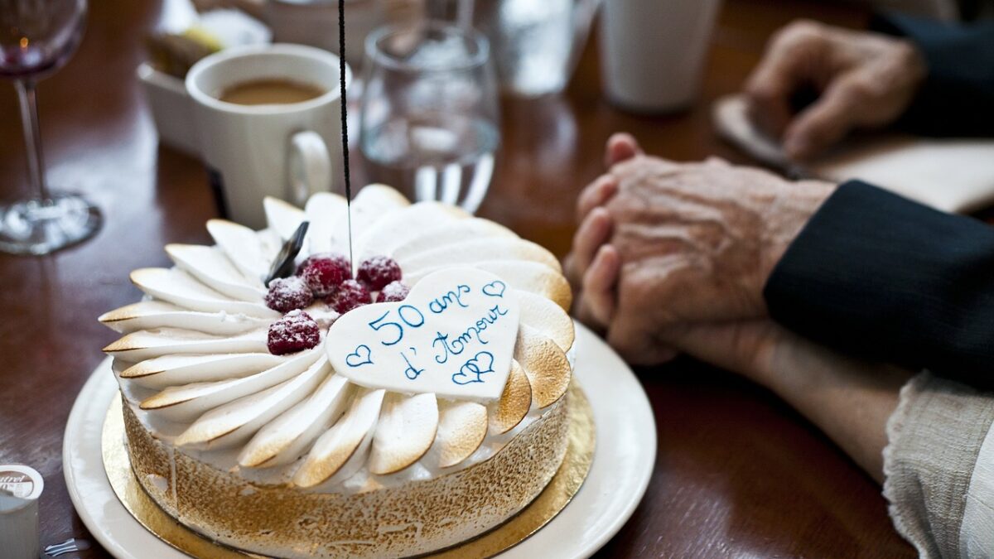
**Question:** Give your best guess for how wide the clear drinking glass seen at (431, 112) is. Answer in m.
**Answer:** 0.08 m

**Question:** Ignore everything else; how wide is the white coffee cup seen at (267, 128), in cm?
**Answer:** 8 cm

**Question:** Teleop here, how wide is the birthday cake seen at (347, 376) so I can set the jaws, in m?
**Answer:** 0.19 m

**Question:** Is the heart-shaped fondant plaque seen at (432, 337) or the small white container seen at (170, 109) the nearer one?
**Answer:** the heart-shaped fondant plaque

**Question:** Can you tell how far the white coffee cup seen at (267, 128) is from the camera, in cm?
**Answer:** 77 cm

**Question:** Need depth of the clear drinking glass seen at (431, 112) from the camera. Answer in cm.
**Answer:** 81 cm

